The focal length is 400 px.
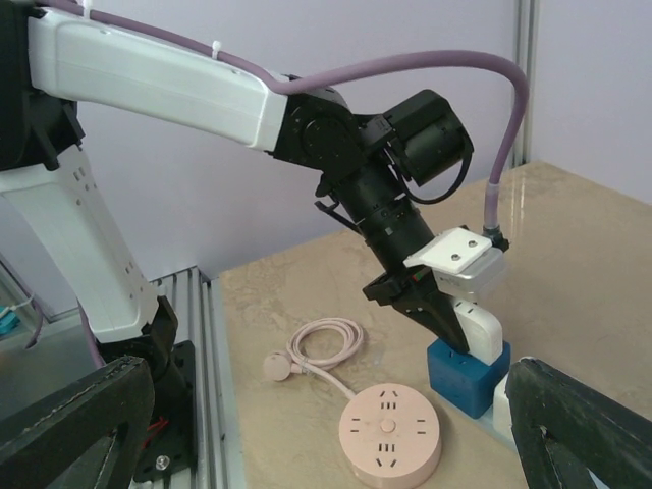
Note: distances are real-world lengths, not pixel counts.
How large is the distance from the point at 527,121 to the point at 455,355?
0.64 meters

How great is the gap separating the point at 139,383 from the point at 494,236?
277 mm

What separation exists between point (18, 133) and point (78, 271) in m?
0.14

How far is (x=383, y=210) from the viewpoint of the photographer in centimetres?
34.9

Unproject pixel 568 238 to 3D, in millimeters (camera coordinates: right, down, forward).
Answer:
(377, -5, 614)

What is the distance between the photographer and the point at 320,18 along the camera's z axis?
2.090 feet

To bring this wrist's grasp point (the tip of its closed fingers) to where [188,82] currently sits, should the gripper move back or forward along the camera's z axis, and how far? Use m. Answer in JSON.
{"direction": "forward", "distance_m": 0.189}

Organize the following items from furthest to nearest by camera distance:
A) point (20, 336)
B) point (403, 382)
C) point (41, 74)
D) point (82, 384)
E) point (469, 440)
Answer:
point (20, 336)
point (403, 382)
point (469, 440)
point (41, 74)
point (82, 384)

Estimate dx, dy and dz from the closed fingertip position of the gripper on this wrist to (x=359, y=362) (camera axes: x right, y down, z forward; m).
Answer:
(0.041, 0.119, 0.412)

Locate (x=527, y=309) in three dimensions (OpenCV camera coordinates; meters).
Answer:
(0.262, 0.087, 0.517)

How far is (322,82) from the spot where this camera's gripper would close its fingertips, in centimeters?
24.1

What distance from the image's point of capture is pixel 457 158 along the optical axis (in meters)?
0.35

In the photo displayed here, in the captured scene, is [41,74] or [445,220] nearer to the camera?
[41,74]

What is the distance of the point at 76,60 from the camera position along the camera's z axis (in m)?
0.27

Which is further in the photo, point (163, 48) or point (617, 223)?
point (617, 223)

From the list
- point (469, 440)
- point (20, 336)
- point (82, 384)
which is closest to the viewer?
point (82, 384)

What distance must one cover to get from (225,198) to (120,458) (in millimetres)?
680

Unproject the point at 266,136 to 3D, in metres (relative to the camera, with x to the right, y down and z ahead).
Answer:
(-0.046, -0.082, 0.306)

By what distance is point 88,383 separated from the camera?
7.5cm

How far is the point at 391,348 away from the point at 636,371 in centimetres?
26.2

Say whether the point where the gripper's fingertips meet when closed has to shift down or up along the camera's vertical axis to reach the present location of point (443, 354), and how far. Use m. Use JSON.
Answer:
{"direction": "down", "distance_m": 0.075}

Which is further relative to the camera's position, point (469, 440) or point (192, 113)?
point (469, 440)

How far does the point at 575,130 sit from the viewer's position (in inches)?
28.61

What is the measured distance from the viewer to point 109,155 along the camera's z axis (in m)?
0.64

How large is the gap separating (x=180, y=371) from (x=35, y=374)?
0.28m

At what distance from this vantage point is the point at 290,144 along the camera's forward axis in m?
0.31

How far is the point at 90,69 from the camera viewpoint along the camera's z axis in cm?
27.5
